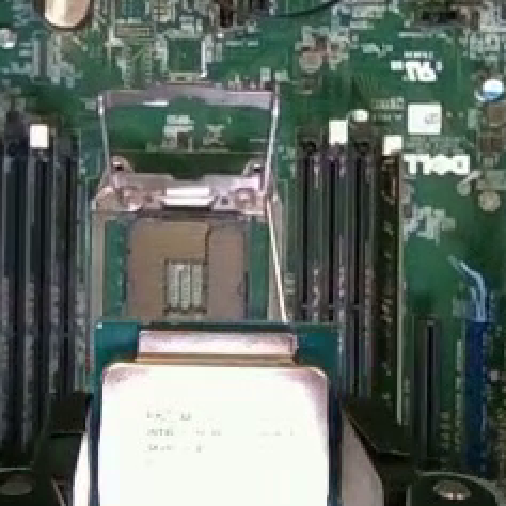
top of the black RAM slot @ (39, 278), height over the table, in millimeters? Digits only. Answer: 22
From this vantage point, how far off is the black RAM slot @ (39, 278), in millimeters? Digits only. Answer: 341
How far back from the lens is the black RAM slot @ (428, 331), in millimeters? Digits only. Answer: 332
